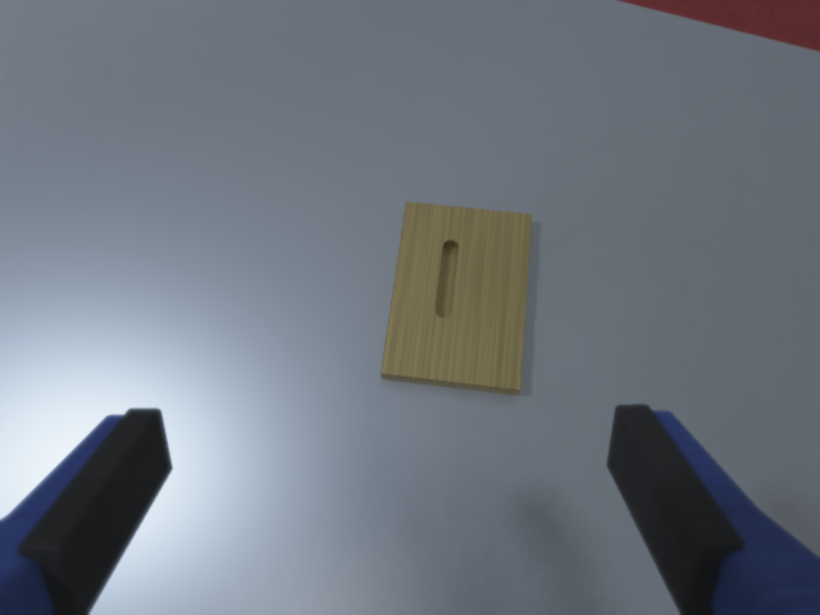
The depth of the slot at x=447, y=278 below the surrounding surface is 0.6cm.
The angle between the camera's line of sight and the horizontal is 71 degrees.
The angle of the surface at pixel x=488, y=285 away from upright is 90 degrees.
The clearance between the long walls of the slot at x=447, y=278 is 0.7cm.
